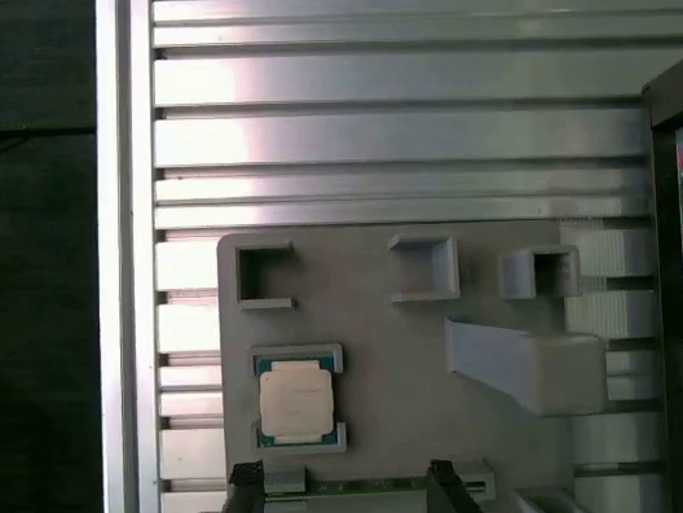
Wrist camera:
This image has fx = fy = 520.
How much is the distance from the surface at <242, 358> to the surface at <659, 239>? Answer: approximately 26.9 centimeters
distance from camera to the surface at <523, 73>? Answer: approximately 34.9 centimeters
Tell me the distance from the viewpoint to the surface at <399, 283>. Answer: approximately 32.6 centimeters
Need depth of the surface at <242, 358> from the camera. Answer: approximately 31.6 centimeters
How far back from the lens is the surface at <659, 239>? Answer: approximately 32.7 centimeters
How far into the scene is the surface at <630, 38>, counting from the camera? Answer: approximately 35.5 centimeters
What's the range from the camera to the surface at <613, 115>? Answer: approximately 35.0 centimeters
What's the distance to the surface at <269, 487> from the camera position? Answer: approximately 29.1 centimeters
